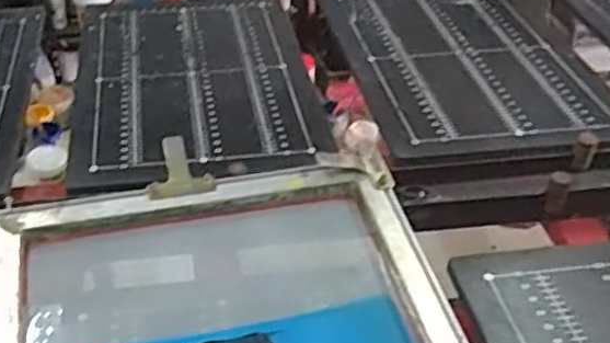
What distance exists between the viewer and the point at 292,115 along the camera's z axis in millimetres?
1166

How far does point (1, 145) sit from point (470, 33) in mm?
883

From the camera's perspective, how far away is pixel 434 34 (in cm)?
141.1

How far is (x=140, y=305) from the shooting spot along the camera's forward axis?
82.1cm

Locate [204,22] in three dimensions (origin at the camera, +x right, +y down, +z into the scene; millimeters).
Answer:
(-209, -306, 1460)

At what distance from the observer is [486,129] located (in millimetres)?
1158

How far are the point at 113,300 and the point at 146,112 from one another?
1.397 feet

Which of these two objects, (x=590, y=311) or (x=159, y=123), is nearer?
(x=590, y=311)

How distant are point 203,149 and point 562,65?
2.238ft

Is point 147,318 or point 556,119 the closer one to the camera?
point 147,318

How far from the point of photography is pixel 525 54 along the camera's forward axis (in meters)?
1.36

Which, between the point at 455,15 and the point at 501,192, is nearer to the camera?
the point at 501,192

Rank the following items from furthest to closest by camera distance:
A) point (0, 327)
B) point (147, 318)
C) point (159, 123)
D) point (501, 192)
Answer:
1. point (159, 123)
2. point (501, 192)
3. point (147, 318)
4. point (0, 327)

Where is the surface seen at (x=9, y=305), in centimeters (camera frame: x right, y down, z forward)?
(-31.1, 14.1, 72.4)

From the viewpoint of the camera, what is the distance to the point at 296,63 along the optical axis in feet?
4.33

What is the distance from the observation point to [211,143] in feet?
3.58

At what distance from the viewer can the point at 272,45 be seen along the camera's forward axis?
1.37 m

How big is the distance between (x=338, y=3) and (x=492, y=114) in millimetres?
460

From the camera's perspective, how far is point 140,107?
1.17 m

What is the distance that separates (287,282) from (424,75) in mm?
584

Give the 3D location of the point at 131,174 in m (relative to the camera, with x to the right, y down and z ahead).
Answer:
(-0.256, 0.005, 1.036)

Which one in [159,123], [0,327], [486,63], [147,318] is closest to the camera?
[0,327]

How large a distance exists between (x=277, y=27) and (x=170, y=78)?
29.8 centimetres
